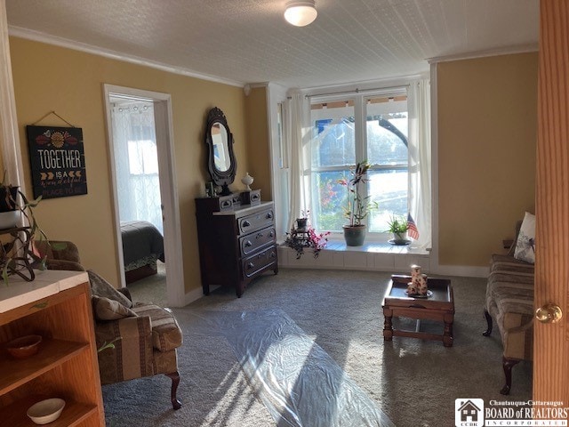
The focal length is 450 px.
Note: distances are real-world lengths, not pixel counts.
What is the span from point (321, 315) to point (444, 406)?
5.23ft

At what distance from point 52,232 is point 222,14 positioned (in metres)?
1.84

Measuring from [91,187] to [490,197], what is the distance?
386 cm

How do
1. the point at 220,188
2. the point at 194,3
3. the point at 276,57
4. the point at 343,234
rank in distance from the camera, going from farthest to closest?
the point at 343,234 > the point at 220,188 > the point at 276,57 > the point at 194,3

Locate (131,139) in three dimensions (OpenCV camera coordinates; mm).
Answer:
(-2232, -1080, 6492)

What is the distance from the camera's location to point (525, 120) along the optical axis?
4469mm

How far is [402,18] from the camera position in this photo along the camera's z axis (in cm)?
312

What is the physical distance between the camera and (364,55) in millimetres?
4172

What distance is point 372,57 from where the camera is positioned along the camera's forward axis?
14.0 ft

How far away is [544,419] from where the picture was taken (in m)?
1.16

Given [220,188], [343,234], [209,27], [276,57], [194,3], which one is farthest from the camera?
[343,234]

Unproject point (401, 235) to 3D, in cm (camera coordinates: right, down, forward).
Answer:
(145, 27, 555)

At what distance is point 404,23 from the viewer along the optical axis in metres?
3.25

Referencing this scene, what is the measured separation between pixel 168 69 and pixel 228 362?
107 inches

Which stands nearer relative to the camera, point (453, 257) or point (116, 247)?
point (116, 247)

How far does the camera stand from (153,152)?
645 centimetres

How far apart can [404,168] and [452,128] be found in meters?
1.02

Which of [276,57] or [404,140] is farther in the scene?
[404,140]

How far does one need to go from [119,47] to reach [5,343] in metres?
2.48

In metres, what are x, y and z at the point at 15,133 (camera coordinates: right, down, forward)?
(-1.23, -0.36, 2.04)

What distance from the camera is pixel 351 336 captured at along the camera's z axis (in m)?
3.44

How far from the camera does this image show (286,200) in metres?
6.14
